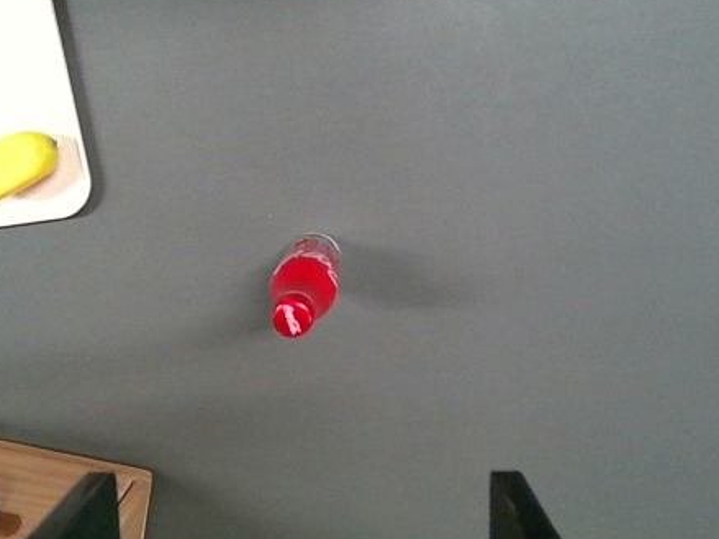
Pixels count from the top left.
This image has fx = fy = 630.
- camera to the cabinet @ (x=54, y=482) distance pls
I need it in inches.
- 22.5 in.
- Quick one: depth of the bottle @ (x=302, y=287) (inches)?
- 17.4 in.
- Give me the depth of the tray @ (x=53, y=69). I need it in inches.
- 21.5 in.
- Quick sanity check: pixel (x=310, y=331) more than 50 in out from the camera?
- No.
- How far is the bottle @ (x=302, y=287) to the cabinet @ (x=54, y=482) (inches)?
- 13.0 in.
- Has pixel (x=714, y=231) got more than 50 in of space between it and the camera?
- No.
